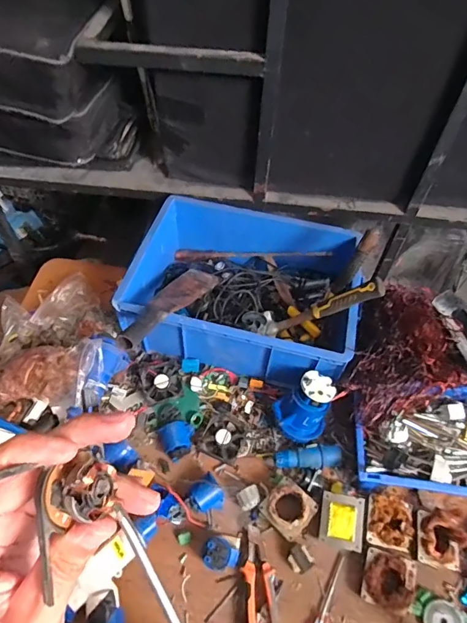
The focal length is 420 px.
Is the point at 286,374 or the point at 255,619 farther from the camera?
the point at 286,374

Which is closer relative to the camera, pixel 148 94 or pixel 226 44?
pixel 226 44

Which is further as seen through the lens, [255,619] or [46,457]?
[255,619]

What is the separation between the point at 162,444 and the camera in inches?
33.00

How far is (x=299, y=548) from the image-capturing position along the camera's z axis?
2.450 feet

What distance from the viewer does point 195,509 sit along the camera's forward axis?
77.2 cm

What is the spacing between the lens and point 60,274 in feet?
3.591

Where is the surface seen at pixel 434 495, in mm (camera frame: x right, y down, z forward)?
(406, 372, 847)

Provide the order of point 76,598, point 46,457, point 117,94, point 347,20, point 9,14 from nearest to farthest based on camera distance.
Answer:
point 46,457, point 76,598, point 347,20, point 9,14, point 117,94

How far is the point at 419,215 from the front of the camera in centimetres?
103.5

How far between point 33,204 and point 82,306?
1002 millimetres

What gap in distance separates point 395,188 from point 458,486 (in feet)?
2.166

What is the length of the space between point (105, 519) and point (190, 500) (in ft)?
2.100

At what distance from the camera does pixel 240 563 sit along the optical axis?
73.5 centimetres

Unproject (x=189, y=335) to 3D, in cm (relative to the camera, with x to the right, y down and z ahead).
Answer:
(-9.5, 5.1, 90.8)

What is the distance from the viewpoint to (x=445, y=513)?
768mm

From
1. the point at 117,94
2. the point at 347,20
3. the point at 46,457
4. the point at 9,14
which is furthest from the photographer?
the point at 117,94

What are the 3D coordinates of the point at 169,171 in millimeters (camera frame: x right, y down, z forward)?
(-162, -353, 1060)

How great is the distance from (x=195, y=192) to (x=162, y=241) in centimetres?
16.6

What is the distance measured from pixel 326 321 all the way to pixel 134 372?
1.533 ft

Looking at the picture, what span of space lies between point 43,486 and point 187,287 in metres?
0.784

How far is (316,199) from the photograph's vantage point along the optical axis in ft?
3.416

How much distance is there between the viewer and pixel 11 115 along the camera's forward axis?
0.875 metres
